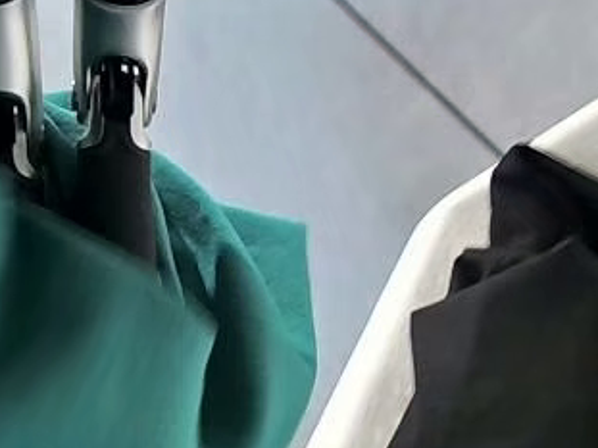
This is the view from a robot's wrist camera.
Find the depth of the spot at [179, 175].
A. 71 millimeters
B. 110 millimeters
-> B
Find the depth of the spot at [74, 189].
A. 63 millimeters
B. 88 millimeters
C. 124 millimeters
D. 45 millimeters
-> B
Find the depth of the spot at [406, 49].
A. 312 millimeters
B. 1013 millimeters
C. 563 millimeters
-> C
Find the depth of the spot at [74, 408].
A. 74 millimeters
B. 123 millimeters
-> A
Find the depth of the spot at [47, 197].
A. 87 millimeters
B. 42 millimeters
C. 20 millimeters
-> A
